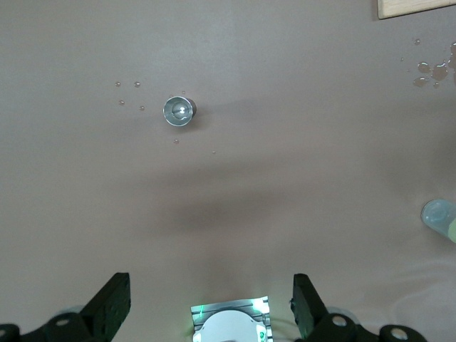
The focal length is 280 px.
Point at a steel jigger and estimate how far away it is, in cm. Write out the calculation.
Location: (179, 111)
Opposite edges: (162, 111), (196, 111)
Span in the image = 196 - 162 = 34 px
Actual span ~ 5.4 cm
Distance = focal length * actual span / span in the image = 280 * 5.4 / 34 = 44.5 cm
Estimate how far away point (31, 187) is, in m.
0.58
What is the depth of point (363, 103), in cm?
57.5
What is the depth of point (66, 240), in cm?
62.0
